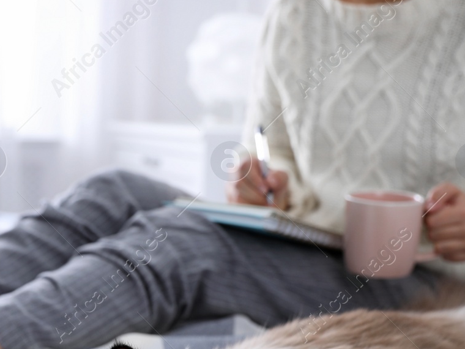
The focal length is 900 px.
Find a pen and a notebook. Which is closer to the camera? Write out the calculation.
Pen: pixel (263, 158), depth ≈ 113.0 cm
Notebook: pixel (260, 221), depth ≈ 92.2 cm
Comparison: 92.2 < 113.0
Closer: notebook
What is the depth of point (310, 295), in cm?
95.6
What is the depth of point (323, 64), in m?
1.088
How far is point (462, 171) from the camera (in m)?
1.030
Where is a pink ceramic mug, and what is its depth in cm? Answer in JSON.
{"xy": [383, 233], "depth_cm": 89.0}
